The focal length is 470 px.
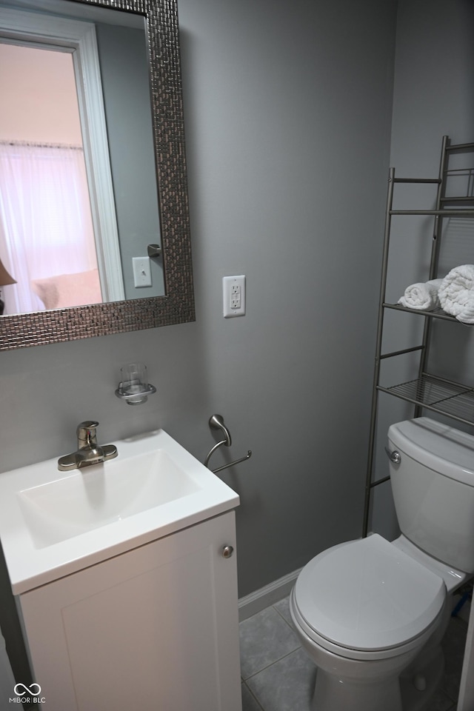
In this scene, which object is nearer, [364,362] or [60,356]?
[60,356]

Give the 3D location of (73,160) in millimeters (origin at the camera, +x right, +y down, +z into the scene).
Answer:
(-390, -466, 1113)

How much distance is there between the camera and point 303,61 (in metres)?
1.45

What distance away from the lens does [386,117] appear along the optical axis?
168 centimetres

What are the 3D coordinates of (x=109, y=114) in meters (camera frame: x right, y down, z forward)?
(-0.31, -0.59, 1.14)

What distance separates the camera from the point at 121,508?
1.24 meters

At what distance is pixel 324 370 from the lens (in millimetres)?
1763

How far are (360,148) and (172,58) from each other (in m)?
0.76

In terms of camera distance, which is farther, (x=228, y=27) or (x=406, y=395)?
(x=406, y=395)

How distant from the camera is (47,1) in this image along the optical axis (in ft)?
3.37

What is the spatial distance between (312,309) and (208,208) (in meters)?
0.54

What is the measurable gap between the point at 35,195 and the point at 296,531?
59.6 inches

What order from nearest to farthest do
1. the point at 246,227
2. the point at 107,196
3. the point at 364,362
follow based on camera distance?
1. the point at 107,196
2. the point at 246,227
3. the point at 364,362

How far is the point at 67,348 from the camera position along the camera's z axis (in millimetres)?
1218

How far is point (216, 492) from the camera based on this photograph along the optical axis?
42.1 inches

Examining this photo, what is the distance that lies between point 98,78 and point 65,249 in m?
0.42

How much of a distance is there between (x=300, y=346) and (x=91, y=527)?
35.5 inches

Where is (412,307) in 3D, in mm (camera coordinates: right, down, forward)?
(560, -153, 1491)

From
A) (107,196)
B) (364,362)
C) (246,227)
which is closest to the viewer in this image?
(107,196)

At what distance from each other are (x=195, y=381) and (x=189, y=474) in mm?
374

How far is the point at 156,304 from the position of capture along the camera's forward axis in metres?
1.25

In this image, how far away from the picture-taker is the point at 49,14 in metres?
1.04

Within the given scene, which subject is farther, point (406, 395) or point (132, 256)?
point (406, 395)
